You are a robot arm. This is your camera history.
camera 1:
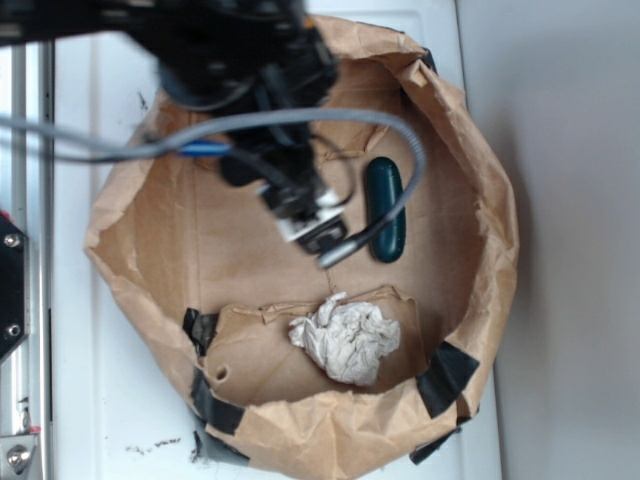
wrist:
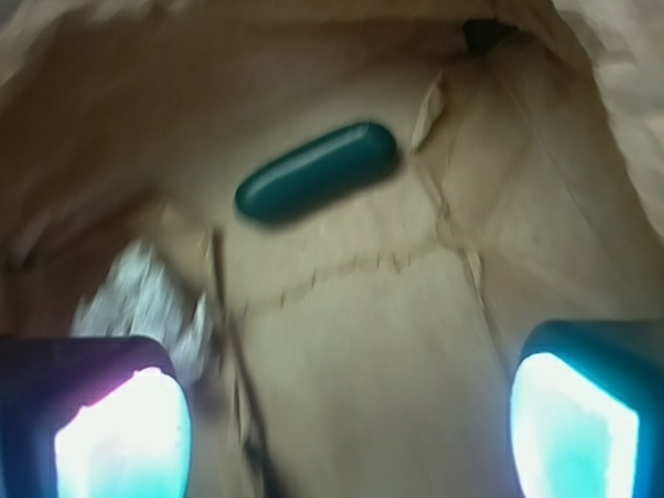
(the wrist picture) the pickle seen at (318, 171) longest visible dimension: 7 cm
